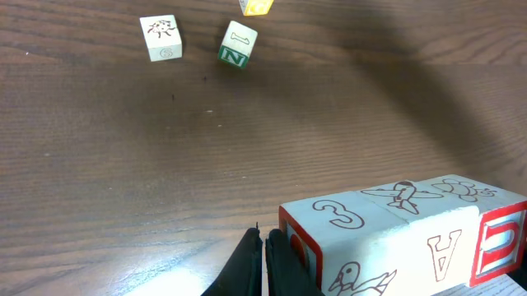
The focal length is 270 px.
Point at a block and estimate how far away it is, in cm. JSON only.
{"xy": [160, 25], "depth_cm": 24.1}
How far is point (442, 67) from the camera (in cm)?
38.9
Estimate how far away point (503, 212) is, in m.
0.10
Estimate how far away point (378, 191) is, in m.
0.11
